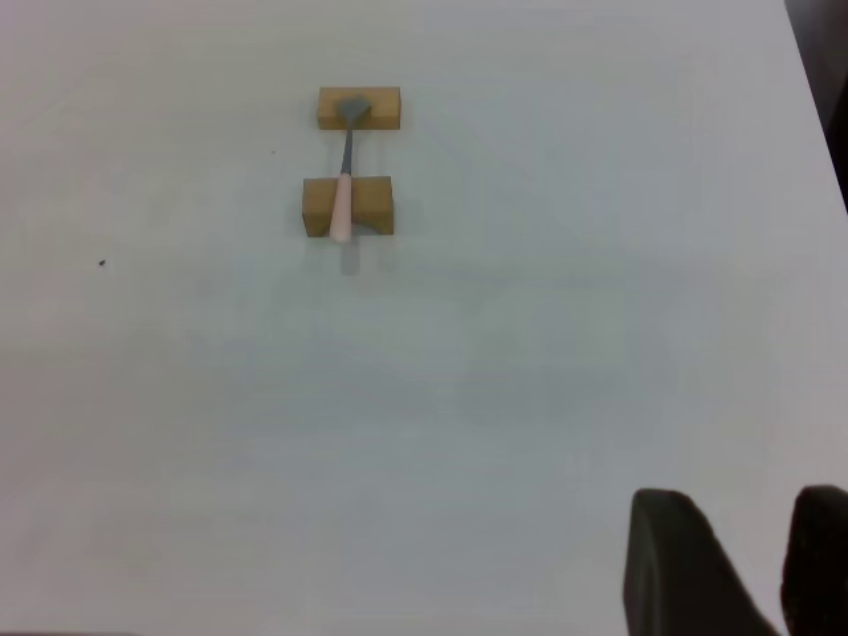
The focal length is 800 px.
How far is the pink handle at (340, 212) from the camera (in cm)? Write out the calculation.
Physical size ≈ 4.8 cm
Opposite edges: (340, 175), (340, 243)
Apparent size = 243 - 175 = 68 px
Distance = focal length × physical size / apparent size = 800 × 4.8 / 68 = 56.5 cm
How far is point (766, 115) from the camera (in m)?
0.62
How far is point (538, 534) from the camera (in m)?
0.47
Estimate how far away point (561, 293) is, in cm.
54.8
